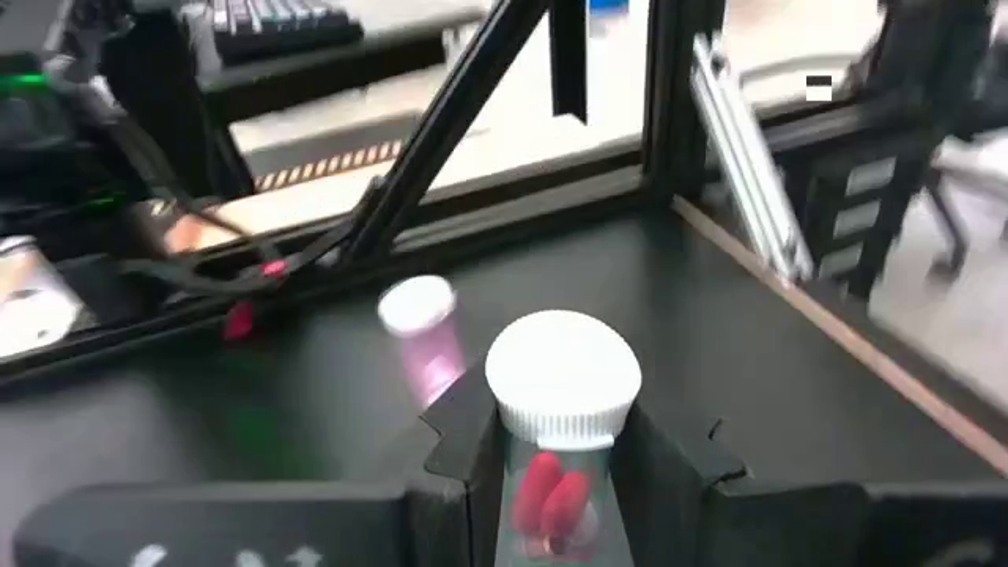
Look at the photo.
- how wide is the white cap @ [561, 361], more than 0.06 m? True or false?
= false
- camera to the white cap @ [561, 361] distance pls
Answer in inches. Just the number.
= 3
